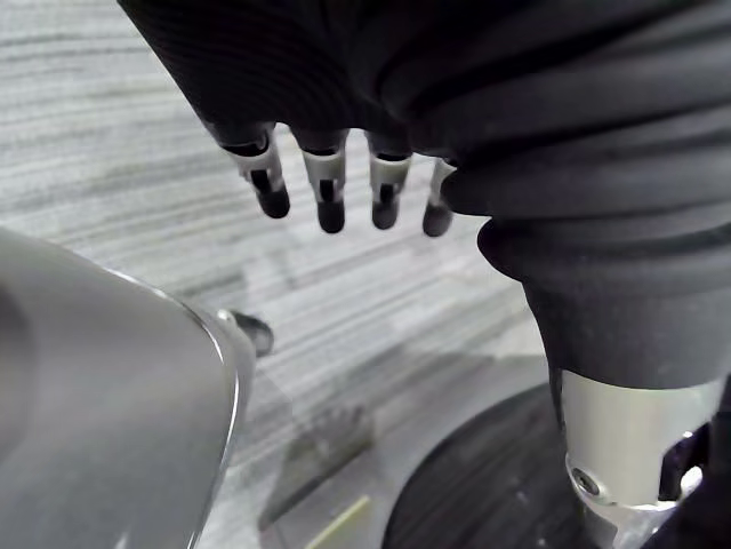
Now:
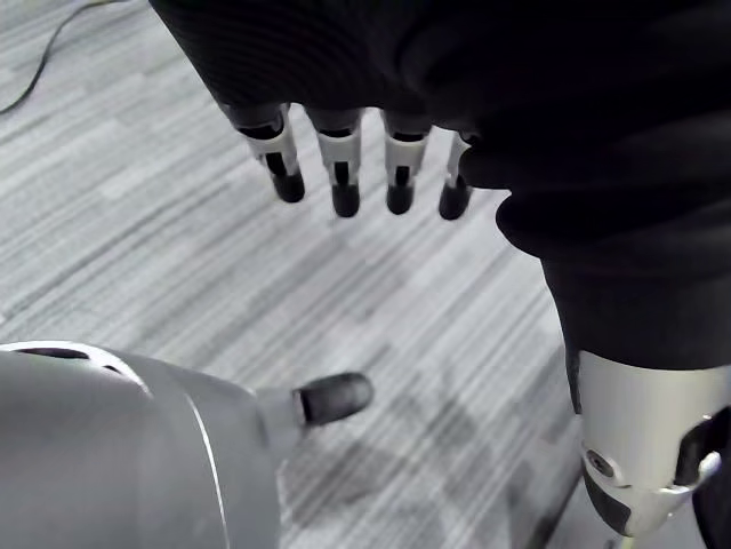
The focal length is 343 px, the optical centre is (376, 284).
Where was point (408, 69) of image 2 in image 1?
on the gripper
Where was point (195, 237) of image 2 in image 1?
[80, 80]
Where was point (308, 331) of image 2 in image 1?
[160, 226]
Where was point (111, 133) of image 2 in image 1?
out of view
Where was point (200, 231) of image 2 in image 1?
[88, 77]
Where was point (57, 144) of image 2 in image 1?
out of view
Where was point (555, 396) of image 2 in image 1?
[375, 383]
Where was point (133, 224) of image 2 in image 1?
[19, 38]
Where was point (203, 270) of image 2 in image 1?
[72, 116]
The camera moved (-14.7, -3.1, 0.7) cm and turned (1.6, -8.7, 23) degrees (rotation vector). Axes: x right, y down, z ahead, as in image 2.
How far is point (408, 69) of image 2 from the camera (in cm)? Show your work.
In image 1: it moves with the camera, so can't triangulate
Estimated depth ≈ 5.8 cm
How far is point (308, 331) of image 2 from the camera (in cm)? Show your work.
In image 1: (160, 226)
Lens distortion: small
Corrected for the turn = (160, 226) rotated by (-1.6, 8.7, -23) degrees = (223, 312)
Shift in x = 223 - 308 = -85 px
Pixels from centre = 223 - 376 = -153 px
Depth = (focal length × move right - pixels from centre × move ahead) / shift = (343 × (-14.7) - (-153) × 0.7) / (-85) = (-5042.1 - (-107.1)) / (-85) = -4935 / (-85) = 58.1 cm
